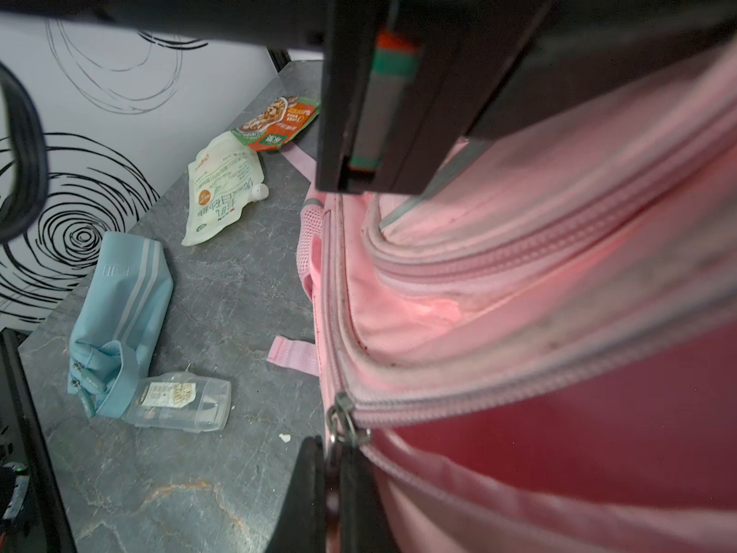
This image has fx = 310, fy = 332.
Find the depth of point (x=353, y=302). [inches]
4.2 inches
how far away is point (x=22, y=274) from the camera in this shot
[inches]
17.7 inches
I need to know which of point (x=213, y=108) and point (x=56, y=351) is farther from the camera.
Point (x=213, y=108)
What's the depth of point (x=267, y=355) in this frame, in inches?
12.0 inches
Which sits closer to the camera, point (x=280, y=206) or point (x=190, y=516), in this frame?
Point (x=190, y=516)
